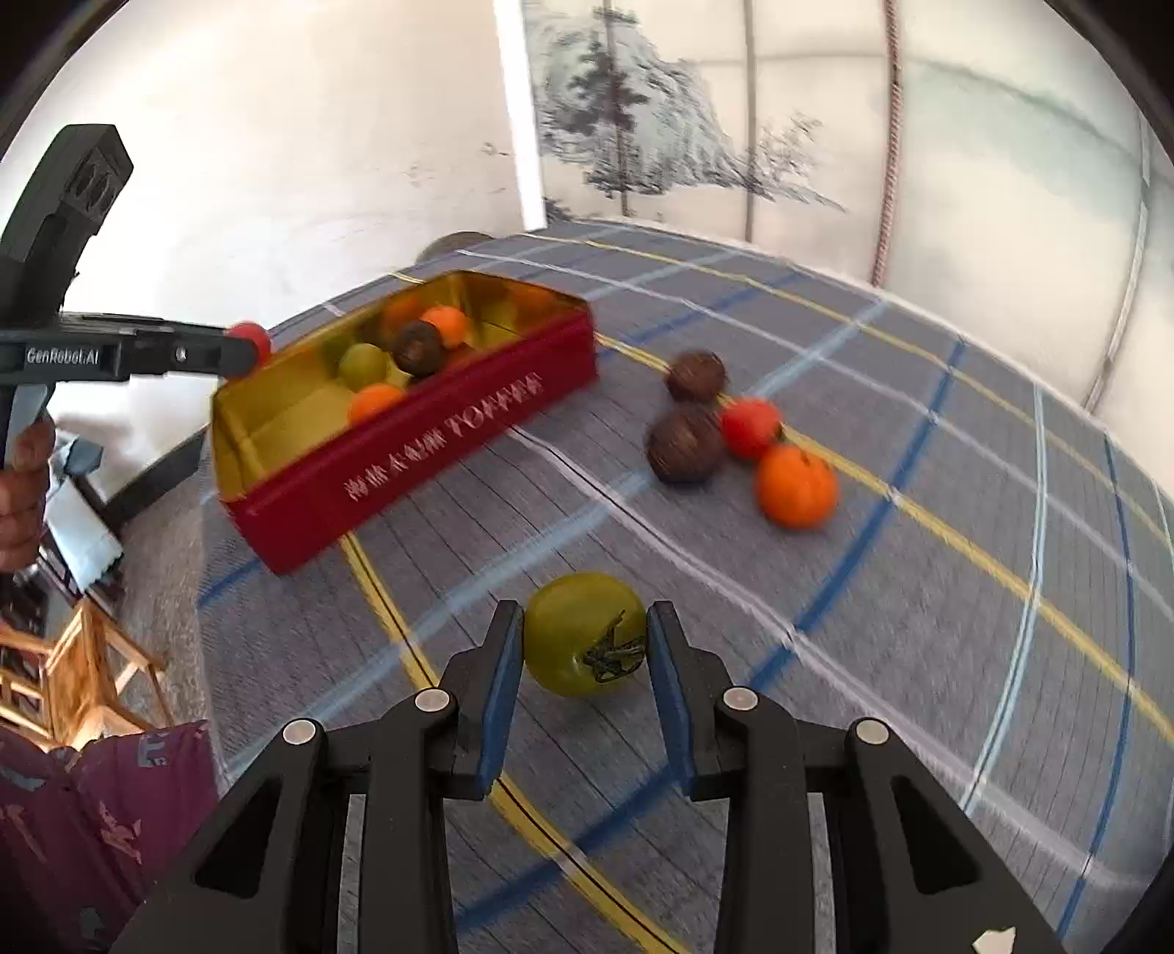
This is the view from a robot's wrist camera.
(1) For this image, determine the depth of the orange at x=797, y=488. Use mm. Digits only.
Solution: 174
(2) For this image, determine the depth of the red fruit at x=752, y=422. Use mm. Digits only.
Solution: 205
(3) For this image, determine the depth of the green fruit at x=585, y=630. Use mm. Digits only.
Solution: 110
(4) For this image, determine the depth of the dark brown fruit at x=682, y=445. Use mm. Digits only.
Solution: 200
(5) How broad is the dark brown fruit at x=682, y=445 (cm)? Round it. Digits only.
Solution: 4
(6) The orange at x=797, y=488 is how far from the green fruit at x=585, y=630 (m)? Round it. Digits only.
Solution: 0.12
